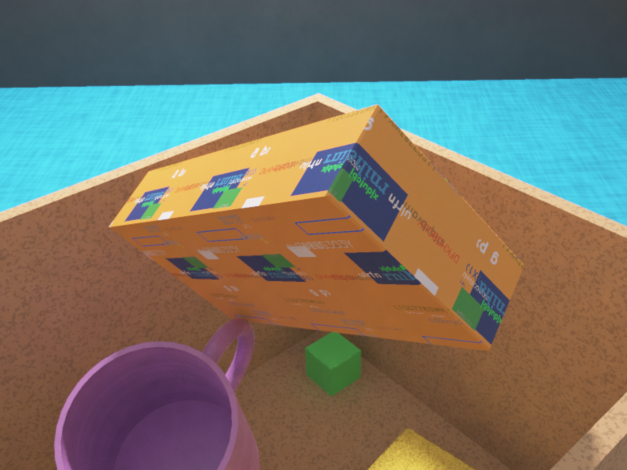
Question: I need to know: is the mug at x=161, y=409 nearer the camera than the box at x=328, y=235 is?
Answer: No

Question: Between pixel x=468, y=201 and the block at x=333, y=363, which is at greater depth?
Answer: The block at x=333, y=363

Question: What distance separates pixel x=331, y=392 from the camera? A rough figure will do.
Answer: About 53 cm

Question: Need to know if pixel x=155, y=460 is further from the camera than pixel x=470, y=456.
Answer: No

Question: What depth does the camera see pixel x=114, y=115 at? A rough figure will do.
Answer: About 99 cm

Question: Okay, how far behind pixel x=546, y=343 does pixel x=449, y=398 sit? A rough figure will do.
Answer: About 10 cm

